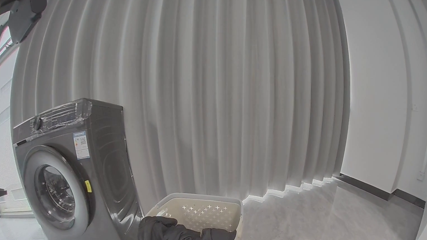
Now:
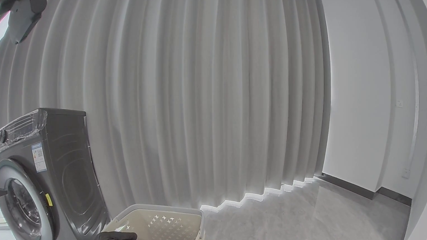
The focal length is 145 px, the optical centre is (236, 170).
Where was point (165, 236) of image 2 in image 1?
[200, 223]
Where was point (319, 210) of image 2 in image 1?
[338, 208]
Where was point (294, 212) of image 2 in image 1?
[314, 209]
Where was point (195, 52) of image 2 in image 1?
[226, 55]
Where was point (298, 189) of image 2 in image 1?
[317, 187]
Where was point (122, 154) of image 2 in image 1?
[157, 148]
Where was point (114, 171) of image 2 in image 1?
[147, 163]
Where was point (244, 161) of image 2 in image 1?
[269, 158]
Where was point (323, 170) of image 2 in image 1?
[341, 171]
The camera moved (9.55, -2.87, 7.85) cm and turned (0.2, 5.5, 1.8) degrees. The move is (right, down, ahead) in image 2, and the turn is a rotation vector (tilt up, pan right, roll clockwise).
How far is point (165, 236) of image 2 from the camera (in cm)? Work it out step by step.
Match in image 1: (200, 223)
Lens distortion: too large to triangulate
Depth ≈ 63.1 cm
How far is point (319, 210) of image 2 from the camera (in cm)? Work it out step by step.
Match in image 1: (338, 208)
Lens distortion: too large to triangulate
Depth ≈ 112.4 cm
